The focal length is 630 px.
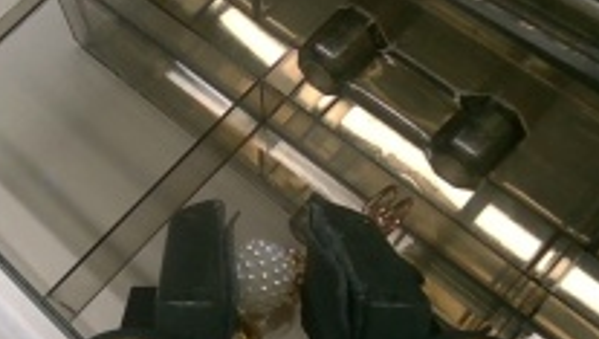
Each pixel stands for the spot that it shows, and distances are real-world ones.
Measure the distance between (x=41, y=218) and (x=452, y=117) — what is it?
130 mm

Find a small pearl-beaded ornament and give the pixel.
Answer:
(264, 276)

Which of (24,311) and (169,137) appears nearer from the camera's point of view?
(24,311)

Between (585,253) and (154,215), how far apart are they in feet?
0.379

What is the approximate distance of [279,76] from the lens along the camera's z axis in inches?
5.61

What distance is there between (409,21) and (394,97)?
0.44 inches

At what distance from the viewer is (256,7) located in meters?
0.126

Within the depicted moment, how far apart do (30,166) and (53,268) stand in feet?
0.116

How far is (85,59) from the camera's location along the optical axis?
8.15 inches

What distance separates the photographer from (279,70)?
0.140 meters

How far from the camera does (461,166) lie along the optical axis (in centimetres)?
9.6

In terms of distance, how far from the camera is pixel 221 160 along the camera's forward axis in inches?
7.45

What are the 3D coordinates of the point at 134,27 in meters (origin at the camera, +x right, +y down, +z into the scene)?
(-0.044, -0.038, 0.168)

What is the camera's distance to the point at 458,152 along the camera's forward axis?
9.5 cm

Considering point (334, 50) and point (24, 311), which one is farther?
point (24, 311)

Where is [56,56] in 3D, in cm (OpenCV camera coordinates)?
(-8.2, -3.8, 20.8)

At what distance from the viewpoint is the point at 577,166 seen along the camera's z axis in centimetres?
9.6
